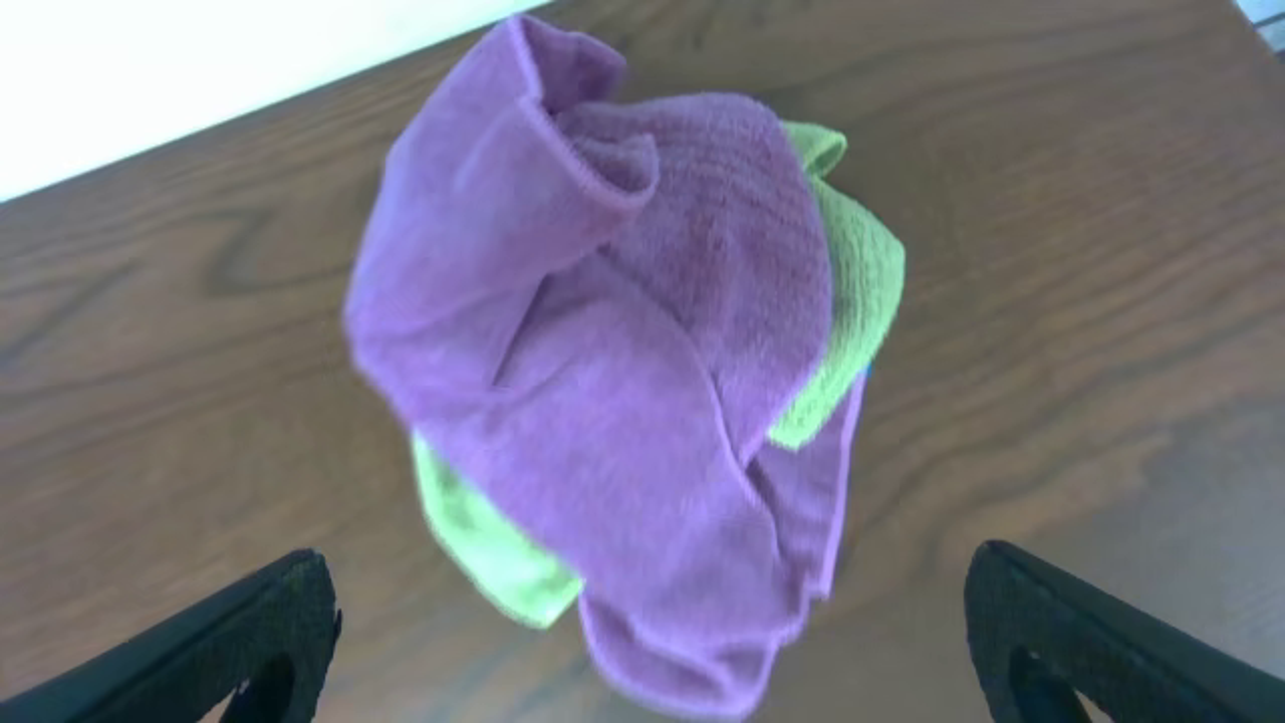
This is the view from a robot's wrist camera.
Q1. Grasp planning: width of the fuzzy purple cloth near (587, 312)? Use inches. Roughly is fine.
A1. 6in

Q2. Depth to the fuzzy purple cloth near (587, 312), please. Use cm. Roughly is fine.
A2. 23cm

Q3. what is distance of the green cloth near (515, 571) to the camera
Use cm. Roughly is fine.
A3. 25cm

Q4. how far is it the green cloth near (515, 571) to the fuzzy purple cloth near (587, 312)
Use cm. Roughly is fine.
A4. 10cm

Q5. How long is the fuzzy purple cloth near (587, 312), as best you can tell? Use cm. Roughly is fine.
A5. 25cm

